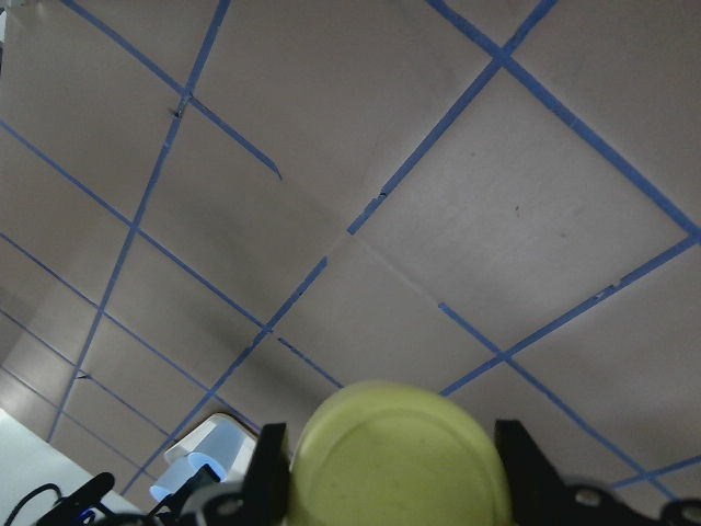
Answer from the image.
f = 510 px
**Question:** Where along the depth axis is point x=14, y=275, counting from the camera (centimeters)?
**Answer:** 92.6

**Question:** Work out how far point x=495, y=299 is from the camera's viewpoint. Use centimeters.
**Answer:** 57.8

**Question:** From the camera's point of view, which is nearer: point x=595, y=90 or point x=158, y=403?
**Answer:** point x=595, y=90

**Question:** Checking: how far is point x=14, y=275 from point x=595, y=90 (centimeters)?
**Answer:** 97.5

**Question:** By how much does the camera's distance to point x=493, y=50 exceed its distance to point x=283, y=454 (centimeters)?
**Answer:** 30.4

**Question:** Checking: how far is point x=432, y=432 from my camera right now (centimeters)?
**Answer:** 13.3

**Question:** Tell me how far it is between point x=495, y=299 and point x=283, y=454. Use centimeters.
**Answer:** 48.2

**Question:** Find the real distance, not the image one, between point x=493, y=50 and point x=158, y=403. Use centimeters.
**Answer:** 88.7

